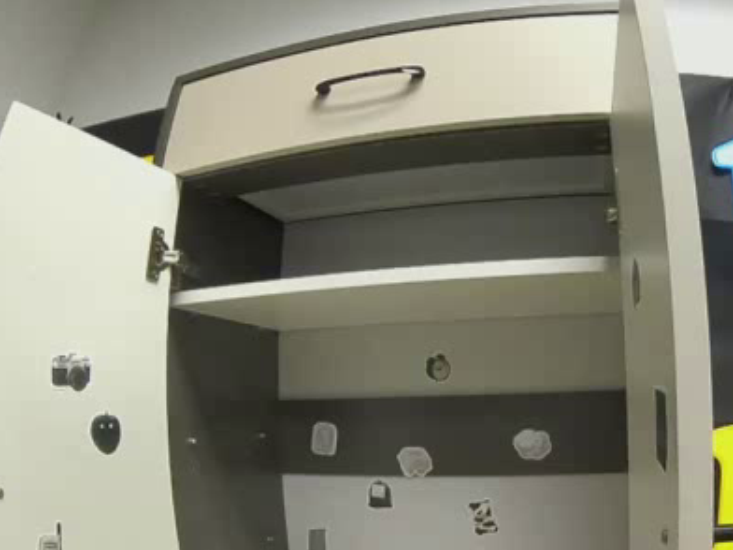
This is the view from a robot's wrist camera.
Query: Depth of the spot at pixel x=414, y=173 from the viewer? Reply in plain English.
Result: Roughly 63.3cm from the viewpoint.
Query: Work out how far the spot at pixel x=186, y=507 is from the spot at pixel x=475, y=513. Reply in plain English.
Result: I get 35.6cm.
Query: Guess how far the spot at pixel x=399, y=401 is from the lens. Reply in plain English.
Result: That's 74.1cm.
